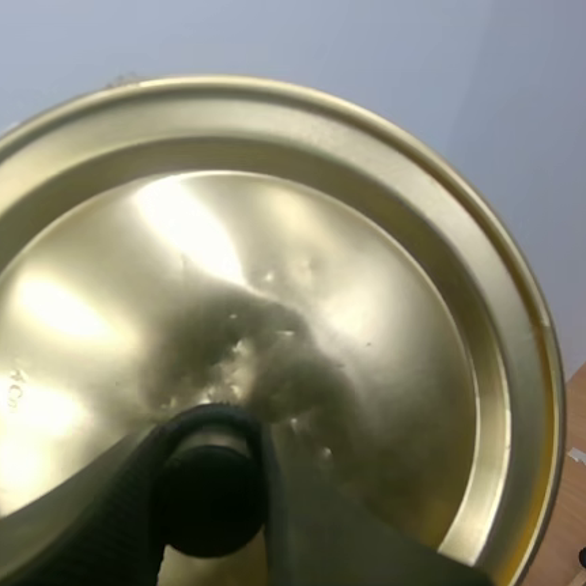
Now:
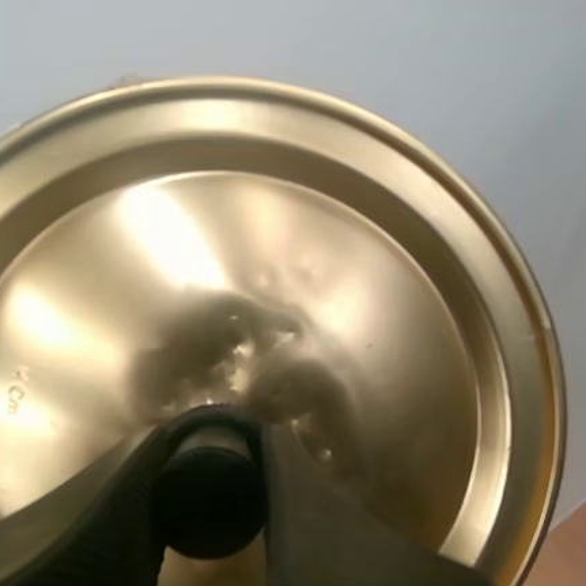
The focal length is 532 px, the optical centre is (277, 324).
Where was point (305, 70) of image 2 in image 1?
[128, 57]
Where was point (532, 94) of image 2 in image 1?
[369, 100]
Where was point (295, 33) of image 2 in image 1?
[114, 17]
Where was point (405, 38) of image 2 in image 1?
[236, 34]
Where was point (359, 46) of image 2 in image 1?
[187, 38]
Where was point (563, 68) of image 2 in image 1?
[397, 78]
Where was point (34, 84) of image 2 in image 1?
out of view
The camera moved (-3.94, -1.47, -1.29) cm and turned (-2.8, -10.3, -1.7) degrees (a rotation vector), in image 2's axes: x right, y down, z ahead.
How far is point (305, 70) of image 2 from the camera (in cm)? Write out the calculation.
In image 1: (128, 57)
Lens distortion: small
With the camera's turn undone = (128, 57) rotated by (2.8, 10.3, 1.7) degrees = (233, 30)
Shift in x = 233 - 305 = -72 px
Pixels from centre = 233 - 277 = -44 px
Depth = (focal length * move right - pixels from centre * move ahead) / shift = (532 * (-3.94) - (-44) * (-1.29)) / (-72) = (-2096.08 - 56.76) / (-72) = -2152.84 / (-72) = 29.9 cm
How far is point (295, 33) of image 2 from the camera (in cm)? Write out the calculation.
In image 1: (114, 17)
Lens distortion: small
With the camera's turn undone = (114, 17) rotated by (2.8, 10.3, 1.7) degrees = (220, -10)
Shift in x = 220 - 295 = -75 px
Pixels from centre = 220 - 277 = -57 px
Depth = (focal length * move right - pixels from centre * move ahead) / shift = (532 * (-3.94) - (-57) * (-1.29)) / (-75) = (-2096.08 - 73.53) / (-75) = -2169.61 / (-75) = 28.9 cm
